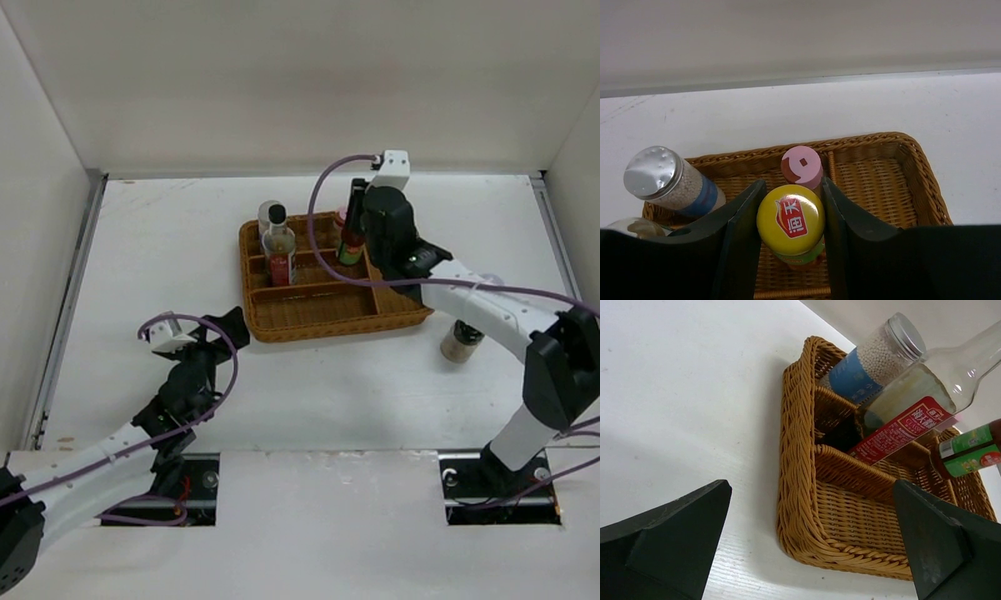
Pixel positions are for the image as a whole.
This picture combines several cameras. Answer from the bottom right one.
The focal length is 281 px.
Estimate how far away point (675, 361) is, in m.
0.29
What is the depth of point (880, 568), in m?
0.26
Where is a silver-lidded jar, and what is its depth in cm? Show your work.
Location: (875, 359)
Edge pixels: (839, 394), (915, 329)
Size in the image = sqrt((915 - 839)^2 + (394 - 329)^2) = 100 px
Actual size: about 11.5 cm
Depth = focal length * actual size / size in the image = 281 * 11.5 / 100 = 32.3 cm
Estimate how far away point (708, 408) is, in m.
0.29
